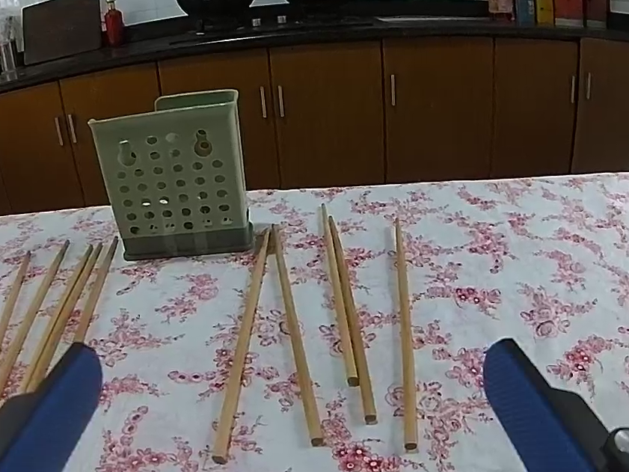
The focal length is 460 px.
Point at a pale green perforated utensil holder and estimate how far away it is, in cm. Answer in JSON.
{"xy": [170, 161], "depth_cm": 38.9}
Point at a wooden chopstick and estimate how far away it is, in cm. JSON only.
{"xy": [220, 452], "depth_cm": 22.7}
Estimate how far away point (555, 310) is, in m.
0.309
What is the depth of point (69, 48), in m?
1.821
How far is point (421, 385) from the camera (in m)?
0.263
